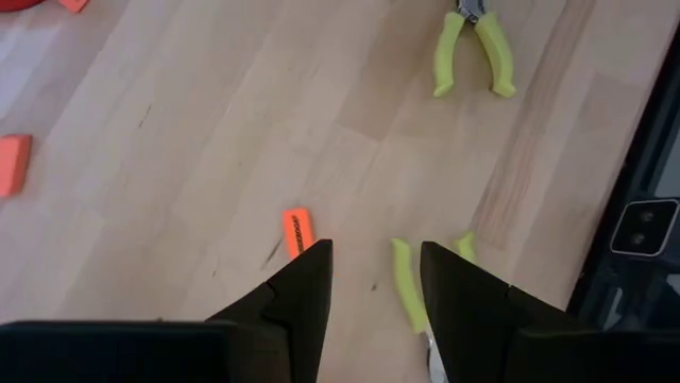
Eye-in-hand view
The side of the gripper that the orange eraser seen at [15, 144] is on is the left.
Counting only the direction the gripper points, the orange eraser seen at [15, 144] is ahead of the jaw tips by 0.20 meters.
